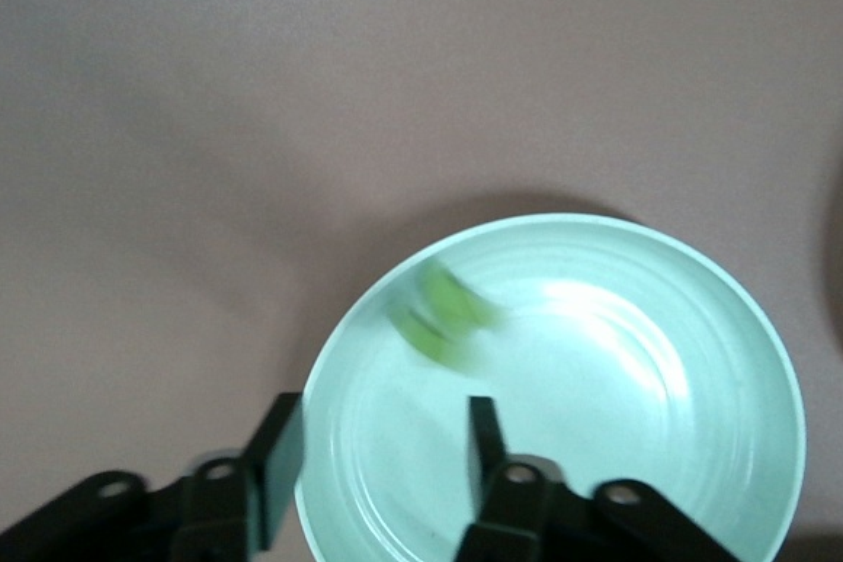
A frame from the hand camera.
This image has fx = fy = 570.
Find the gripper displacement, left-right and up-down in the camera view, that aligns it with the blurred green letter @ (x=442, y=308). Right: 0.019 m, up: 0.025 m.
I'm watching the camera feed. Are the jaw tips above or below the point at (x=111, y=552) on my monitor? Above.
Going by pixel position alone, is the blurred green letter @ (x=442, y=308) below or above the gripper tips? Above.
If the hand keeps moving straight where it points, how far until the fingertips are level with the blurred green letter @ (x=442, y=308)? 0.063 m.
